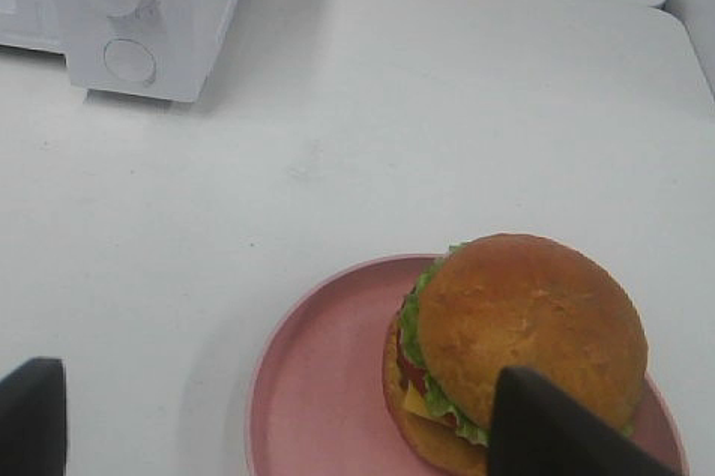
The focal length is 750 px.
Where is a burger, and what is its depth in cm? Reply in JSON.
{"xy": [524, 334], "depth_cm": 28.8}
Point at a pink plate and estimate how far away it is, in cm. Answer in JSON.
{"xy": [317, 451], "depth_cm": 36.2}
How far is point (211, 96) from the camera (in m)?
0.556
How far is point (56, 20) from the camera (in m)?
0.497
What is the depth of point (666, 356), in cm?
42.0
